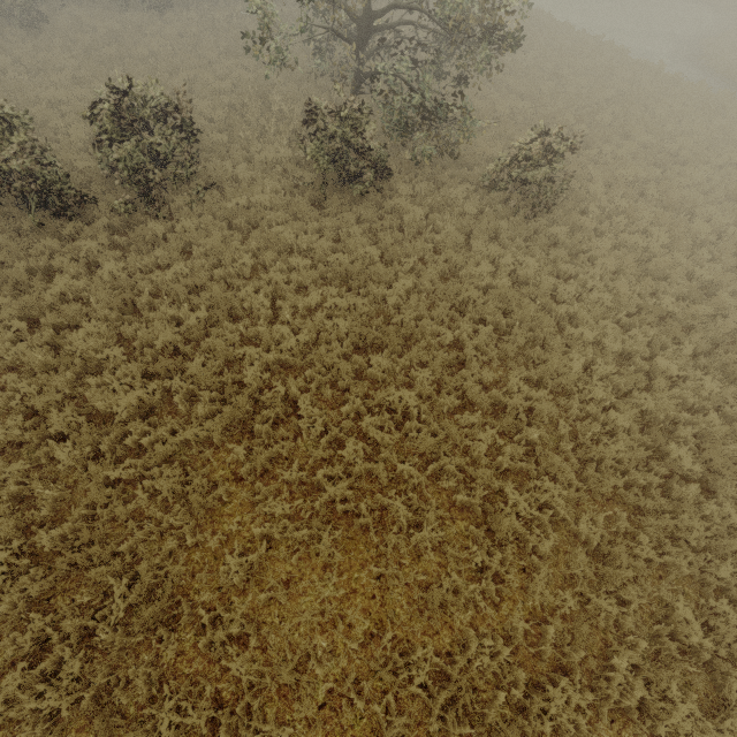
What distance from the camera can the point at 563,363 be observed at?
28.0ft

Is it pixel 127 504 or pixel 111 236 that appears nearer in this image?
pixel 127 504

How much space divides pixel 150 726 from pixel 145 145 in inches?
459

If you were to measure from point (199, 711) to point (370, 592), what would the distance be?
270 cm

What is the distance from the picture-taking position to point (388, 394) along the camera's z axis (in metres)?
7.78

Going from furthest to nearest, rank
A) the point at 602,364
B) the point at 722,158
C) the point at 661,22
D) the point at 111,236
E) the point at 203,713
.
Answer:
1. the point at 661,22
2. the point at 722,158
3. the point at 111,236
4. the point at 602,364
5. the point at 203,713

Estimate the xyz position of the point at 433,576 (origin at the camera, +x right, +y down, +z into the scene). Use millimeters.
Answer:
(1081, 3455, 6125)

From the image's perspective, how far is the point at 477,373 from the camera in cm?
826

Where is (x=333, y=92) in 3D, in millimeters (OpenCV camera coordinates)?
(-1473, -11566, 15453)

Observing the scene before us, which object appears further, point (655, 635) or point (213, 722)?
point (655, 635)

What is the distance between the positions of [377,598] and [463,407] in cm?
405

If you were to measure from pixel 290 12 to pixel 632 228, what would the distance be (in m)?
24.5

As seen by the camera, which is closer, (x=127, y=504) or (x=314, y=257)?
(x=127, y=504)

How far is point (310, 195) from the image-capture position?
1151 centimetres

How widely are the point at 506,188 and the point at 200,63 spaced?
14.8 m

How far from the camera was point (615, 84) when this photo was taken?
765 inches

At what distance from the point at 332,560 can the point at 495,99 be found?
65.6ft

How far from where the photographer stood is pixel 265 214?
35.0 feet

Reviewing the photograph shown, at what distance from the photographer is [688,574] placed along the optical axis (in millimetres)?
6207

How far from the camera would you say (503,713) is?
17.1 feet

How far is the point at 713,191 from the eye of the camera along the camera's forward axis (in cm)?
1387

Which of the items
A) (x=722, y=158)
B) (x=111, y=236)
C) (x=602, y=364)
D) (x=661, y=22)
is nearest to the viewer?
(x=602, y=364)

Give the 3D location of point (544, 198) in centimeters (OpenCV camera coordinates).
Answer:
(590, -570, 1238)
